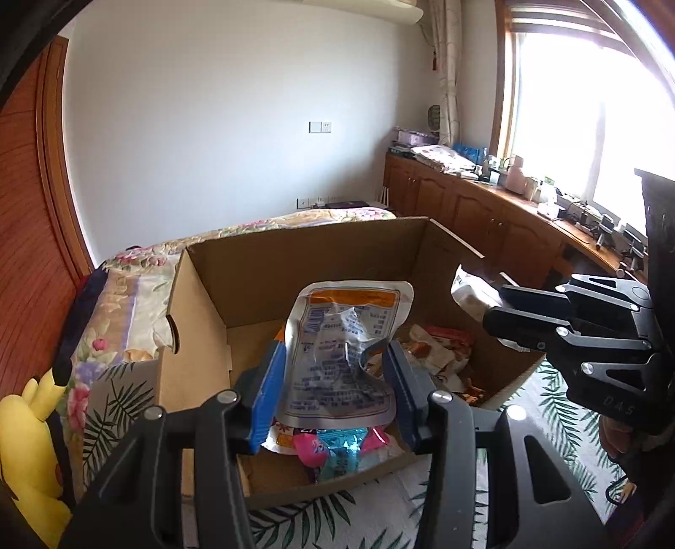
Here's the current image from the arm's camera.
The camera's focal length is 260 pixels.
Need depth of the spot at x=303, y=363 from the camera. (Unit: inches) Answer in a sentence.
The camera is separated from the spot at x=303, y=363 by 4.3 in.
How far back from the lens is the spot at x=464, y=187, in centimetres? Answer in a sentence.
Seen from the camera, the spot at x=464, y=187 lies at a depth of 134.6 cm.
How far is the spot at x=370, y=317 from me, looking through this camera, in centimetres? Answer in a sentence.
The spot at x=370, y=317 has a depth from the camera of 11.8 cm.
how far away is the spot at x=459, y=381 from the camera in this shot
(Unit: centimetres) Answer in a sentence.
The z-distance from the camera to the spot at x=459, y=381 is 24.6 cm.
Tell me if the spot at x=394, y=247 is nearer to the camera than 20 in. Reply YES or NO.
YES
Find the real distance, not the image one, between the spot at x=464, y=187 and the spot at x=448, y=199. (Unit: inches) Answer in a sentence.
The estimated distance from the spot at x=448, y=199 to the spot at x=464, y=187 is 6.4 in.
